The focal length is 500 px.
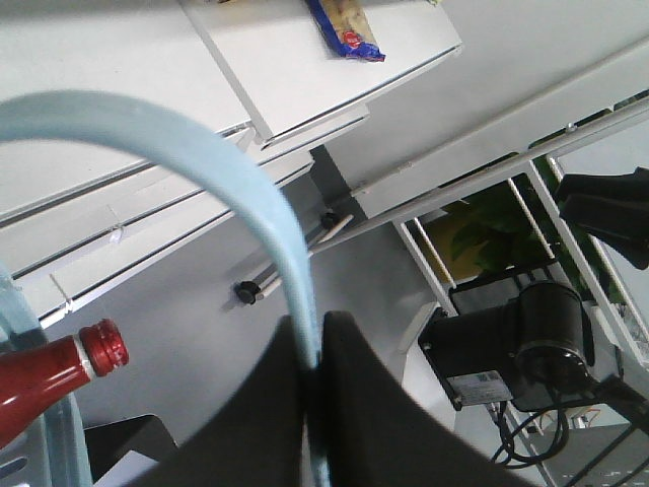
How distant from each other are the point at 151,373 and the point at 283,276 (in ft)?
3.61

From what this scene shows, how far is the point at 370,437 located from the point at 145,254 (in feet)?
3.26

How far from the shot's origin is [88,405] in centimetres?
98.3

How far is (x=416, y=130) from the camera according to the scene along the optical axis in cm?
159.3

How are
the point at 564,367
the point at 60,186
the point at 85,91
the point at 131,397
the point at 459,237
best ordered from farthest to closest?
the point at 459,237
the point at 131,397
the point at 564,367
the point at 85,91
the point at 60,186

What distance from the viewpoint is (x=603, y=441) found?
0.53 meters

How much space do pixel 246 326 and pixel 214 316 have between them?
0.350 ft

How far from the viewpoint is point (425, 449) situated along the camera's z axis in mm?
68

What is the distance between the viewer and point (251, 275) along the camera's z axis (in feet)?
4.62

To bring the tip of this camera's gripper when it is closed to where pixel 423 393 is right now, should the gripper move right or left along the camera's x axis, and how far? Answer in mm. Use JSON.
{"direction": "right", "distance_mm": 116}

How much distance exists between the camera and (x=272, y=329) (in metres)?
1.40

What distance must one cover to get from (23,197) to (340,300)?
138.2 centimetres

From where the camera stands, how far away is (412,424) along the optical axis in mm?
75

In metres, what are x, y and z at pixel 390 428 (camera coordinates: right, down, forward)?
(0.011, 0.030, 0.074)

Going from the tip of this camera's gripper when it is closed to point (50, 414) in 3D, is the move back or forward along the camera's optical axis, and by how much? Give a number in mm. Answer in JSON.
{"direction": "forward", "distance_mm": 144}

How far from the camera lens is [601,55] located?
1290 millimetres

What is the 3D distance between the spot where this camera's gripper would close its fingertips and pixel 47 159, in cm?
32.1

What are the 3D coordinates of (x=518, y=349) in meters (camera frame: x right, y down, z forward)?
(0.198, 0.125, 0.488)

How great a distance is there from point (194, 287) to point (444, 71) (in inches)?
36.85

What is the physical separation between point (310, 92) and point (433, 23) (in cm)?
60.5

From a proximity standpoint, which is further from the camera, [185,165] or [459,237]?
[459,237]

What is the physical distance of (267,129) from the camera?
0.57m

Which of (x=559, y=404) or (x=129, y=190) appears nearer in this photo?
(x=129, y=190)

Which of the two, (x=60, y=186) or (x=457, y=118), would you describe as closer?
(x=60, y=186)

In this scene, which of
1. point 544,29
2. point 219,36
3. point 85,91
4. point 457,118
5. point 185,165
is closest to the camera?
point 185,165

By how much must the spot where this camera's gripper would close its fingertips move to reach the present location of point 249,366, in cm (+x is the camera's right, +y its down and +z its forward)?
(-15.9, 34.9, 117.8)

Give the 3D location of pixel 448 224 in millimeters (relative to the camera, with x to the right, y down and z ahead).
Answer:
(548, 23, 2031)
